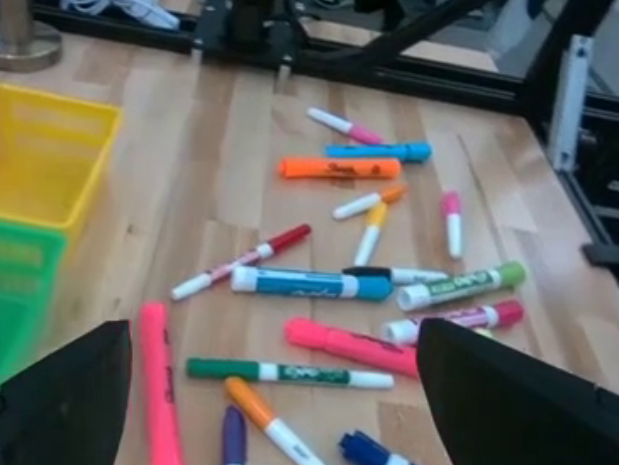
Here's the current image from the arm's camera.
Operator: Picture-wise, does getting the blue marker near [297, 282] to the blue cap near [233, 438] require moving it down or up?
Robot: down
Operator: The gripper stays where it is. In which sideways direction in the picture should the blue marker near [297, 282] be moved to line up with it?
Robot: left
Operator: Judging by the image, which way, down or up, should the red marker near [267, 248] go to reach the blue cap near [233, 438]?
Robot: down
